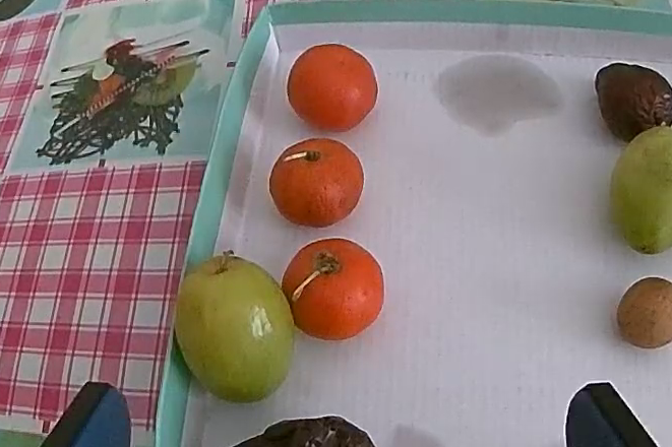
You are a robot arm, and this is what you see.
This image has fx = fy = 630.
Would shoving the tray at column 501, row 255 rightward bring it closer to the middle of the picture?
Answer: no
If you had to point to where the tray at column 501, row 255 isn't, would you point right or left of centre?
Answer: left
